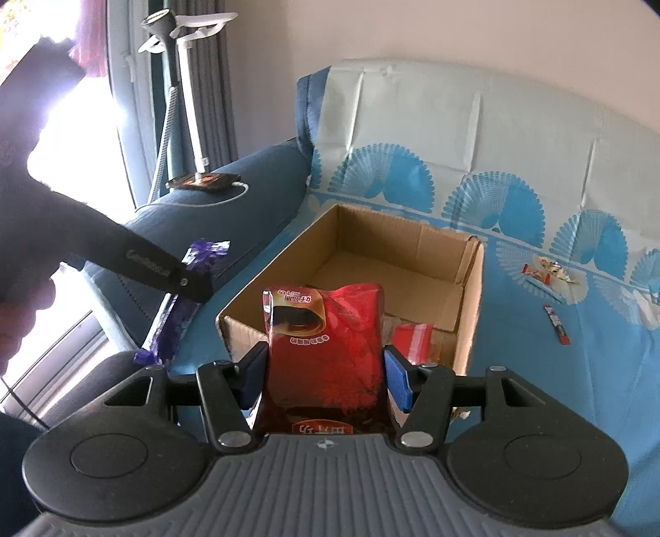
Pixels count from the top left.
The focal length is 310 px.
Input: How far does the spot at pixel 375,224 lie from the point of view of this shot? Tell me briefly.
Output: From where the picture was taken, the spot at pixel 375,224 is about 0.568 m away.
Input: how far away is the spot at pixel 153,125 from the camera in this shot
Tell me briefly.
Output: The distance between the lens and the spot at pixel 153,125 is 0.897 m.
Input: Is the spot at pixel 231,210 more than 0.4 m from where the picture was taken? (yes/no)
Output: Yes
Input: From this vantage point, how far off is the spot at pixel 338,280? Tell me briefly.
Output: The camera sees the spot at pixel 338,280 at a depth of 0.559 m.
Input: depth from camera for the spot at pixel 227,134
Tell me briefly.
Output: Along the camera's viewing axis, the spot at pixel 227,134 is 1.102 m out.
